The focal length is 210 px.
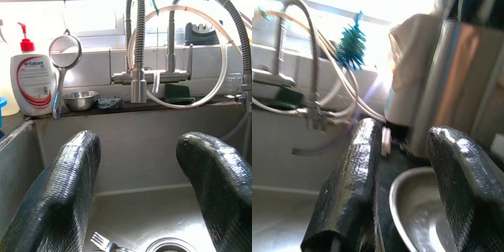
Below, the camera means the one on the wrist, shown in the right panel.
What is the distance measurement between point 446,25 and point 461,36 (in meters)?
0.032

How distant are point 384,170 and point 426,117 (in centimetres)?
12.1

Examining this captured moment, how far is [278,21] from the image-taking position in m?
0.457

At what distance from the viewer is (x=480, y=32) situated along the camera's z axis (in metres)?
0.320

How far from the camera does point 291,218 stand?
49.6cm

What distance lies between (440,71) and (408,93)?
102 mm

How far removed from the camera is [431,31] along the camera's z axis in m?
0.416

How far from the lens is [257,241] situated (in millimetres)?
429

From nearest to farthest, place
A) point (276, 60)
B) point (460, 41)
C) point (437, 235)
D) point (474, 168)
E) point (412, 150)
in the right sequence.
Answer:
point (474, 168) < point (437, 235) < point (460, 41) < point (412, 150) < point (276, 60)

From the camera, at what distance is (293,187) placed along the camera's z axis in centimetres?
57.5

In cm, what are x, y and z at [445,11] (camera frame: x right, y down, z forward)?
(13.0, -21.9, 39.8)

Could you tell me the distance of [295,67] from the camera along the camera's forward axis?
0.505 meters

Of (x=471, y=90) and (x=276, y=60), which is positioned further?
(x=276, y=60)

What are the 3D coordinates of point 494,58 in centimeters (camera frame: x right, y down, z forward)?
(18.6, -10.9, 33.4)

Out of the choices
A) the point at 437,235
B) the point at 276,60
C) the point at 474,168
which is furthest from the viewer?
the point at 276,60

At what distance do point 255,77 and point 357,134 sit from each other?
19.59 inches

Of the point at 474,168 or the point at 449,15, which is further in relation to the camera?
the point at 449,15

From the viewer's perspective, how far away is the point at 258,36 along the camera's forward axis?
50.5 cm

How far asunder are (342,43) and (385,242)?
34.4cm

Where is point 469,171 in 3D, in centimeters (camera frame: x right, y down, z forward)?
(2.7, 1.4, 6.3)

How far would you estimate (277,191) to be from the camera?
56.2 cm

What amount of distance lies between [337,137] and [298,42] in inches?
10.66

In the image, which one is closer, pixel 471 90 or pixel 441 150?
pixel 441 150
